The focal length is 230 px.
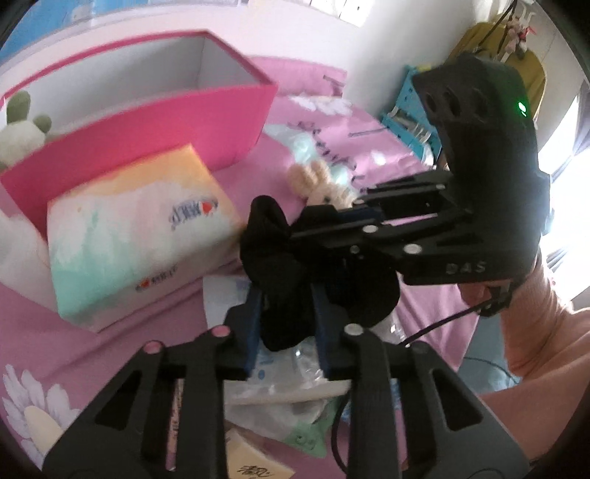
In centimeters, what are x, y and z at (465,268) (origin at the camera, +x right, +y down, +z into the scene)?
(7.8, 1.6, 7.5)

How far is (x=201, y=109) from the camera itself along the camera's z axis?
136 mm

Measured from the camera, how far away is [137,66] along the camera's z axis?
0.580ft

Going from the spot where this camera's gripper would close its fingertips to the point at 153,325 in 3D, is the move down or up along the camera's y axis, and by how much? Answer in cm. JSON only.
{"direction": "down", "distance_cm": 2.9}

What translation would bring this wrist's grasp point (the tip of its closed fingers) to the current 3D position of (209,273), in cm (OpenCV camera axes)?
(-5.4, -0.6, 2.3)

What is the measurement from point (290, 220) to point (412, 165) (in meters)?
0.301

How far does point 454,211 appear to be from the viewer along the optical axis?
0.315 ft

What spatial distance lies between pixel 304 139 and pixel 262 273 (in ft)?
0.687

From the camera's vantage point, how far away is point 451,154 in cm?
10.8

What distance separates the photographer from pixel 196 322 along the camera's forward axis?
0.139 meters

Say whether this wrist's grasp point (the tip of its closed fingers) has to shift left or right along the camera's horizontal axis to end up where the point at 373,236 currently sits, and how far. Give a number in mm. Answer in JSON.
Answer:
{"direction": "right", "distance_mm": 44}

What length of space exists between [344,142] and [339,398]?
321 millimetres

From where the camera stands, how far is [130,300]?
0.105 meters

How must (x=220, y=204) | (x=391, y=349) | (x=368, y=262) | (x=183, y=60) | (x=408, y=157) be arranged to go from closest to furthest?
(x=391, y=349), (x=368, y=262), (x=220, y=204), (x=183, y=60), (x=408, y=157)

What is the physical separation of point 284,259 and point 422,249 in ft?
0.232

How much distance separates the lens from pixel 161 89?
23.4 cm

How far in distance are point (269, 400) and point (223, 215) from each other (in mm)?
113

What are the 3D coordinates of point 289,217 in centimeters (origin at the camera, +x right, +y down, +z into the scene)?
(0.3, -1.3, 20.4)

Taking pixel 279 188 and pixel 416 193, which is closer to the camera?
pixel 416 193

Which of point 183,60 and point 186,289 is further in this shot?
point 183,60

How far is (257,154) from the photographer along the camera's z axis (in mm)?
240

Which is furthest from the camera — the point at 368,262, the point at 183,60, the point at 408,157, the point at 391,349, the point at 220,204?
the point at 408,157

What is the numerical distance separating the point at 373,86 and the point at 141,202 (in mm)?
713

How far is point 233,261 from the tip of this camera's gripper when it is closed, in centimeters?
5.4

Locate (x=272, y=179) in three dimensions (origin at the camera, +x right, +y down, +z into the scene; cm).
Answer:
(-1.4, -5.4, 22.7)

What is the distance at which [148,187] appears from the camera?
119 mm

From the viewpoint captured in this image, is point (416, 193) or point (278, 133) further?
point (278, 133)
